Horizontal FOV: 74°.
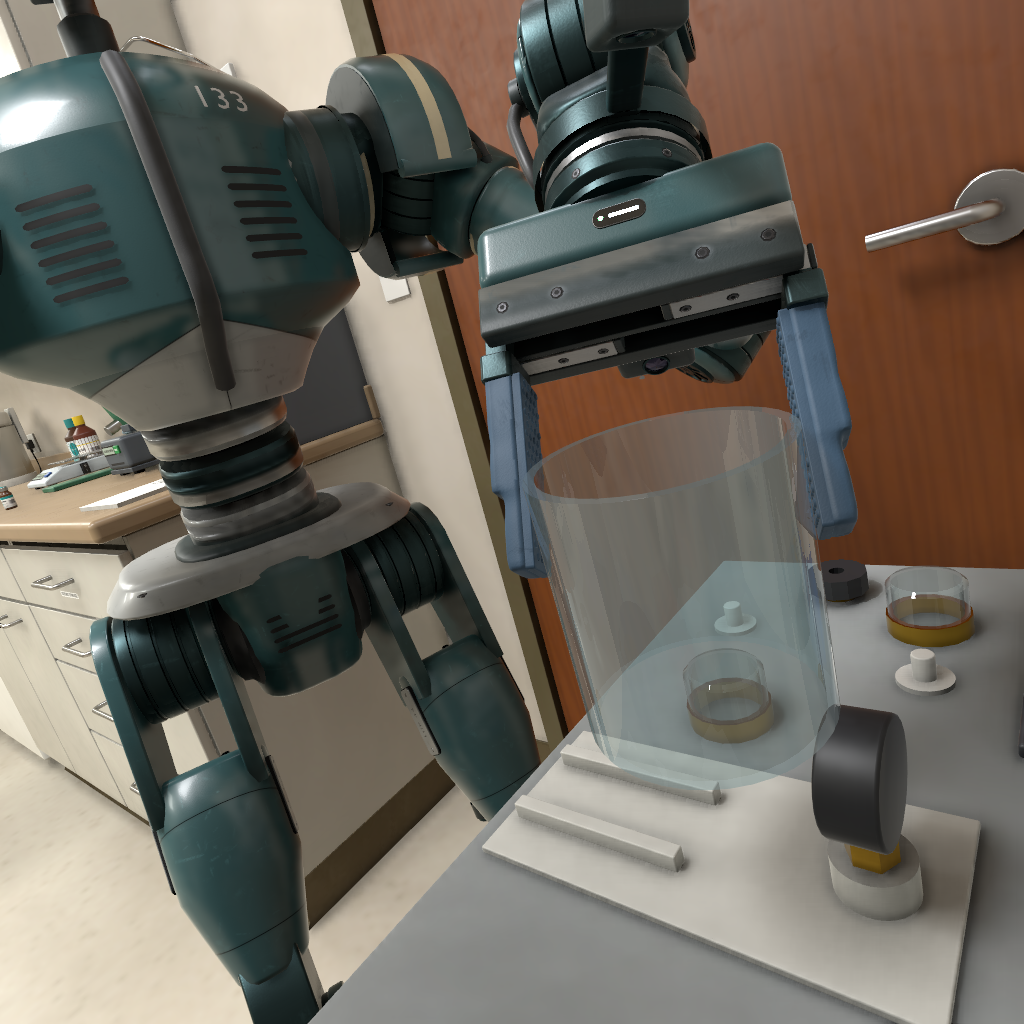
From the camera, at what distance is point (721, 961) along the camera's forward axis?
26.2cm

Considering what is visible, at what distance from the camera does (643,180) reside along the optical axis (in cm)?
23.9

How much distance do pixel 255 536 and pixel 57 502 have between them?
1.21 metres

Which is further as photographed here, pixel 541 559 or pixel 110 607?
pixel 110 607

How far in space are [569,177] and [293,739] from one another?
52.27 inches

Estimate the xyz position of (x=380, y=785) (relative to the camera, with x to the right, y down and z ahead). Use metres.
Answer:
(-0.293, 0.609, 1.517)

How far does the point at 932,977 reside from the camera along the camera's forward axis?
0.767 feet

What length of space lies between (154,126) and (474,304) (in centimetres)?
84.6

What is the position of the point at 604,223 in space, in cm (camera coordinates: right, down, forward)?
(3.3, -10.2, 24.0)

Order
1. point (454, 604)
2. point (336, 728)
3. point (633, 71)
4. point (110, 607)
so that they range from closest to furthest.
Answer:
point (633, 71) < point (110, 607) < point (454, 604) < point (336, 728)

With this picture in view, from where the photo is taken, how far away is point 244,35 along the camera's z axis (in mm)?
1354

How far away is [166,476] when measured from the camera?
0.62 meters

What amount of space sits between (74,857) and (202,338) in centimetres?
192.6

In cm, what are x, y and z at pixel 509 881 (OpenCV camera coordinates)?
(-0.1, 17.7, 32.6)

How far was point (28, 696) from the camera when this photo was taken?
201.4 cm

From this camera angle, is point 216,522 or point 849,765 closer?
point 849,765

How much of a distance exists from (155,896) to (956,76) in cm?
208.1

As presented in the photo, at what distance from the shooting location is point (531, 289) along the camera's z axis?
0.806ft

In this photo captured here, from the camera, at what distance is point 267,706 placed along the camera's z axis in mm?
1313

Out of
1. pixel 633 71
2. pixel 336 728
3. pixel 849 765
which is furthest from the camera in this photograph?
pixel 336 728

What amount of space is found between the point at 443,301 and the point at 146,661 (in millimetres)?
869

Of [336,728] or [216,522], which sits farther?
[336,728]

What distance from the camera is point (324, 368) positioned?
1.42 meters
